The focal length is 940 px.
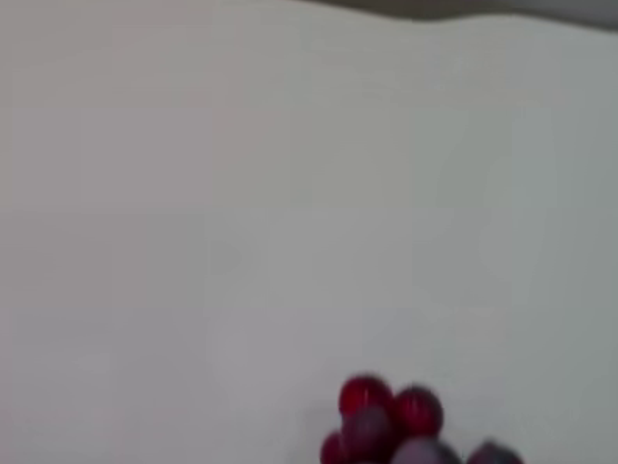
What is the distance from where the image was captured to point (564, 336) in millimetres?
383

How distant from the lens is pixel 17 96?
1.535 ft

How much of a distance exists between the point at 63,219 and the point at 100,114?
7.0 cm

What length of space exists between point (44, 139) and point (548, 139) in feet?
0.799

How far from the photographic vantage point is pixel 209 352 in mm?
371

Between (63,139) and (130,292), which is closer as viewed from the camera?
(130,292)

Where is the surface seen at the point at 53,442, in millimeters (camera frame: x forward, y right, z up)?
(341, -90, -74)

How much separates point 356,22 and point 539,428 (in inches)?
10.18

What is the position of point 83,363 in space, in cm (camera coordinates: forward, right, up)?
(36.5, -8.6, -5.0)

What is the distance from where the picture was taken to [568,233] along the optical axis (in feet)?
1.384

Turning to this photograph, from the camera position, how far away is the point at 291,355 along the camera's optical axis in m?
0.372

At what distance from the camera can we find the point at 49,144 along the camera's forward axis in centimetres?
44.6

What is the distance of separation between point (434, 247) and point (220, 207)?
3.81 inches

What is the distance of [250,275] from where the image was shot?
1.305 ft

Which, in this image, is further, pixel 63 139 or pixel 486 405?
pixel 63 139

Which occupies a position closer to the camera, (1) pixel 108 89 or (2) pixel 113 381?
(2) pixel 113 381

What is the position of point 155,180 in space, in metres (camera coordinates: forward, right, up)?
(0.433, -0.070, 0.024)

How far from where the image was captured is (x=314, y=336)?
37.8 centimetres

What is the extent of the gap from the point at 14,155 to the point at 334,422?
0.200 meters

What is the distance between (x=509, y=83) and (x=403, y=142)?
76mm

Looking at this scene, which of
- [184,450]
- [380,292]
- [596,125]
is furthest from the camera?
[596,125]

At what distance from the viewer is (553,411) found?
1.178 feet

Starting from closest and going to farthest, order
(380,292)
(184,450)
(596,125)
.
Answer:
1. (184,450)
2. (380,292)
3. (596,125)
